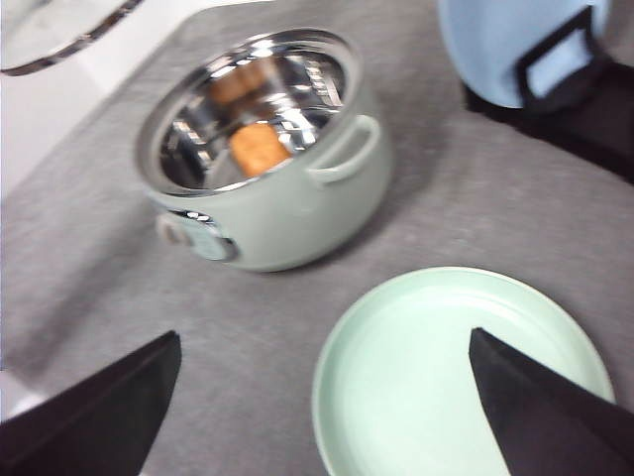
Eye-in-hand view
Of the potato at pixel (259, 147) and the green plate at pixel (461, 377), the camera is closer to the green plate.
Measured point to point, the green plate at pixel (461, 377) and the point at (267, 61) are 14.9 inches apart.
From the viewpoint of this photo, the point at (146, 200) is 24.7 inches away.
